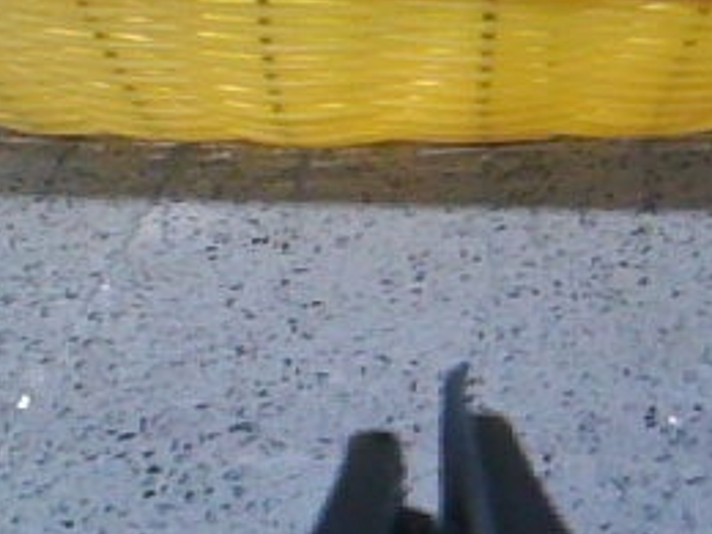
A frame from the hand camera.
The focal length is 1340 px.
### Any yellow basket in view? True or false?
true

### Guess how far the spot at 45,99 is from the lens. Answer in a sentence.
The range from the camera to the spot at 45,99 is 31.9 cm.

